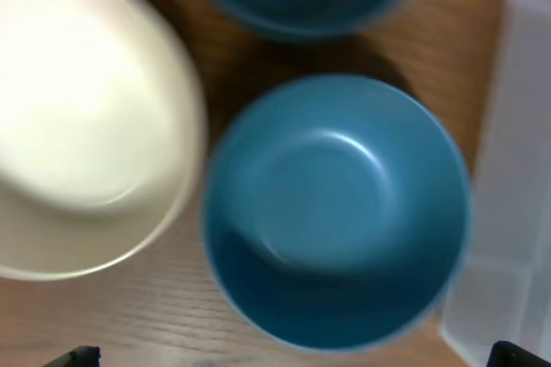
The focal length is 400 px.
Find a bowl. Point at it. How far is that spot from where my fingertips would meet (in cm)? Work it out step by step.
Where the fingertips would meet: at (281, 365), depth ≈ 9.5 cm
Bowl: at (336, 202), depth ≈ 30.4 cm
Forward = object depth - fingertip depth = 30.4 - 9.5 = 20.9 cm
Right of the fingertips ≈ 4.0 cm
Down from the fingertips ≈ -5.0 cm
Straight-line distance = √(forward² + right² + down²) = √(20.9² + 4.0² + (-5.0)²) = 21.9 cm
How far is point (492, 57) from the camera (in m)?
0.312
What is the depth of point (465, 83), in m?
0.311
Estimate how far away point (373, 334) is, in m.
0.248
